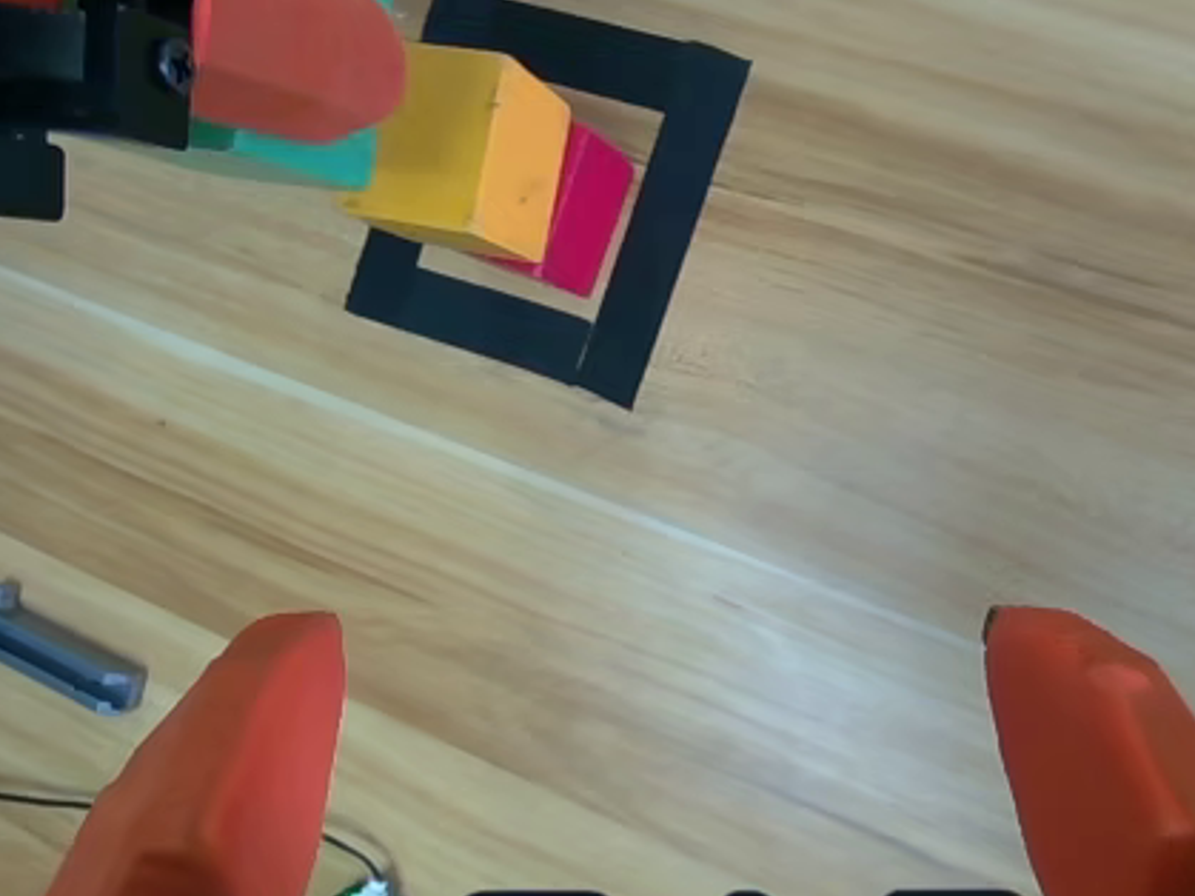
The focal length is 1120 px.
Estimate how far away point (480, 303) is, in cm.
34.2
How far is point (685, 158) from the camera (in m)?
0.32
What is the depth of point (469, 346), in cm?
34.5
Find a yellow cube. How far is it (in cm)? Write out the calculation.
Location: (472, 146)
Edges: (438, 241), (483, 53)
Span in the image = √((483 − 438)² + (241 − 53)²) = 193 px
Physical span ≈ 4.3 cm
Distance = focal length × physical span / span in the image = 1120 × 4.3 / 193 = 25.0 cm
